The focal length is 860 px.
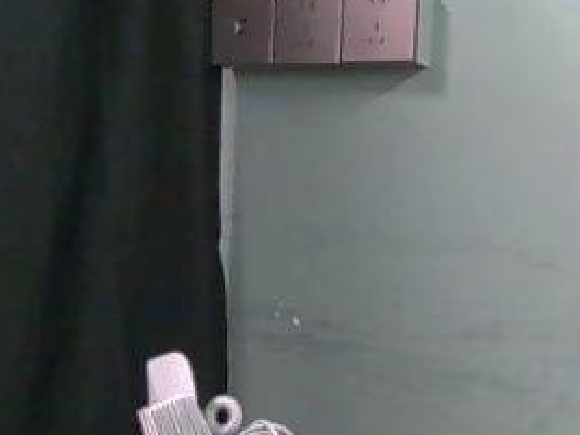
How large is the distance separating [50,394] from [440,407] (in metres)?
0.44

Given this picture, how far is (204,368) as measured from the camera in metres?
1.04

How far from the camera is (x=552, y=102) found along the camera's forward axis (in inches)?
33.28

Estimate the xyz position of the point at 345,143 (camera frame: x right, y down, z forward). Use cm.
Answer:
(6.5, -8.3, 98.3)

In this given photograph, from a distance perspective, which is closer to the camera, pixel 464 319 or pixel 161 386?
pixel 161 386

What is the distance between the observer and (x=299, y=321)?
1.03 metres

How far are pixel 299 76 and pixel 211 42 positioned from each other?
11.2cm

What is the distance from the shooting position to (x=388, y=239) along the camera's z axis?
37.69 inches

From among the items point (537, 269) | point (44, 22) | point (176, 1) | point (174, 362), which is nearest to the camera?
point (174, 362)

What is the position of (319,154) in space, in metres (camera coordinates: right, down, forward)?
(0.036, -0.072, 1.003)

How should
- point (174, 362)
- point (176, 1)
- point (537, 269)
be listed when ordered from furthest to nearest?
point (176, 1), point (537, 269), point (174, 362)

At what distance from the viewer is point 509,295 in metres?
0.88

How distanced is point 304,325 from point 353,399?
106mm

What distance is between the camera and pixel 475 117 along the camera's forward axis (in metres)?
0.89

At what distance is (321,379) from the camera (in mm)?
1014

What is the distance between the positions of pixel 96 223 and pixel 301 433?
1.125 feet

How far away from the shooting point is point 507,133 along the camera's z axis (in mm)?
875

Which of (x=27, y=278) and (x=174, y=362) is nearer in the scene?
(x=174, y=362)

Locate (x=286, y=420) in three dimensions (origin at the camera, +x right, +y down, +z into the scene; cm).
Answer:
(-0.3, 24.9, 104.2)

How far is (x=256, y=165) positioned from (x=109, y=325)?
0.831 ft

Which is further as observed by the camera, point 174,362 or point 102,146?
point 102,146

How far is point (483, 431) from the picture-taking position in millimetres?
900

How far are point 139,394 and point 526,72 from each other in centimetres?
58.3
